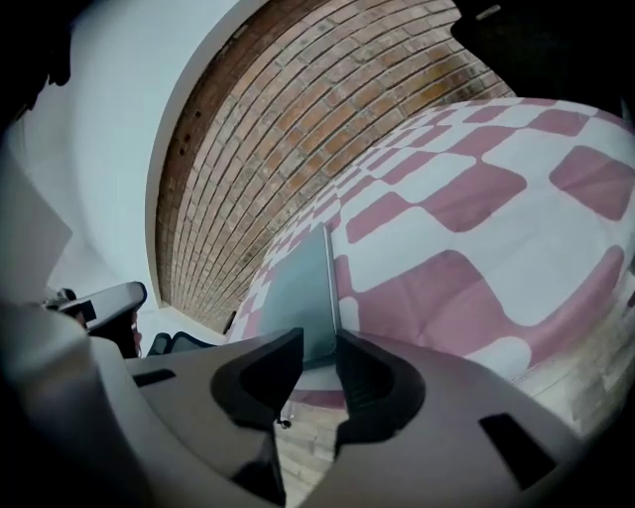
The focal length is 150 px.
**Which sits closer to the camera, the surface at (225,250) or the surface at (336,247), in this frame?
(A) the surface at (336,247) (B) the surface at (225,250)**
A

**How far from the camera would you say the surface at (346,259) is?
(A) 0.365 m (B) 0.166 m**
B

**closer one? the surface at (318,144) / the surface at (444,332)
(A) the surface at (318,144) (B) the surface at (444,332)**
B

**Which has the larger depth value, the surface at (456,292) or the surface at (370,321)?
(A) the surface at (370,321) (B) the surface at (456,292)**
A

**Based on this photo, what's the distance between the surface at (456,292) and the surface at (318,144)?
(A) 0.574 m (B) 1.194 m**
A

**Distance, the surface at (444,332) to the surface at (346,259)?
(A) 0.117 m (B) 0.174 m**
A

